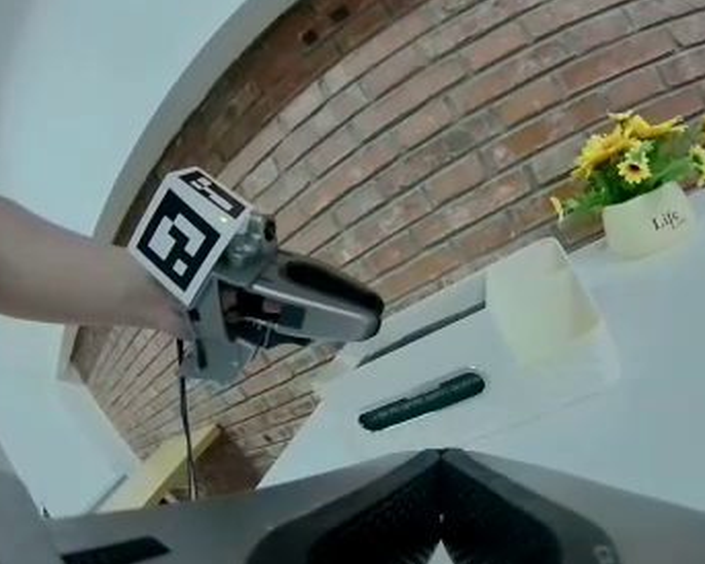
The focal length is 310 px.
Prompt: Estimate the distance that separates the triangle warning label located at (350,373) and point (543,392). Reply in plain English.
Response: No triangle warning label in view, so I can't say.

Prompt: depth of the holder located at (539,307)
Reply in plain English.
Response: Relative to the camera, the holder located at (539,307) sits at a depth of 8.3 in.

